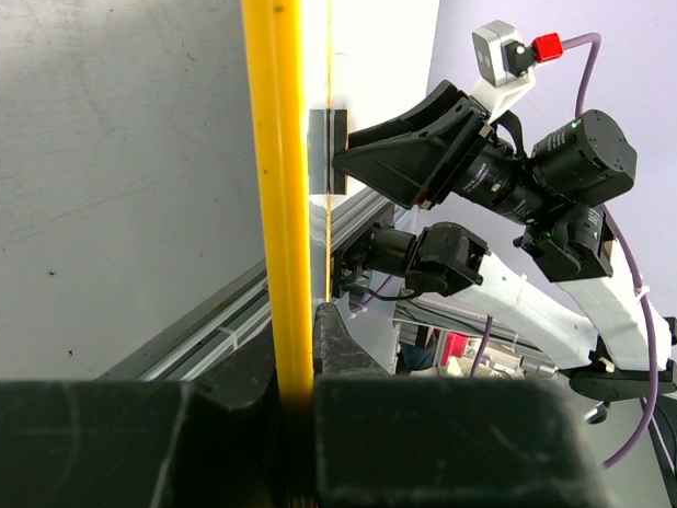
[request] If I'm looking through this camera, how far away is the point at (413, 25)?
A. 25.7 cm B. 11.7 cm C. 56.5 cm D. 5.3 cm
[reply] C
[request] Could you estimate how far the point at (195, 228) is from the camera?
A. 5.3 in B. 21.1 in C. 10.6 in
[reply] C
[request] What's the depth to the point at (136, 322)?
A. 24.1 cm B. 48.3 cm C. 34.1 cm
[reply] A
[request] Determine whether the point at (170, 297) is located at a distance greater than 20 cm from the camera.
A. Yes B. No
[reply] A
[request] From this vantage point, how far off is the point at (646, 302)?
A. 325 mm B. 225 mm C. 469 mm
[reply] C
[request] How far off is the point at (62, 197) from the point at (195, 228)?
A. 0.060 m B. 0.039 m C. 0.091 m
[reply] C
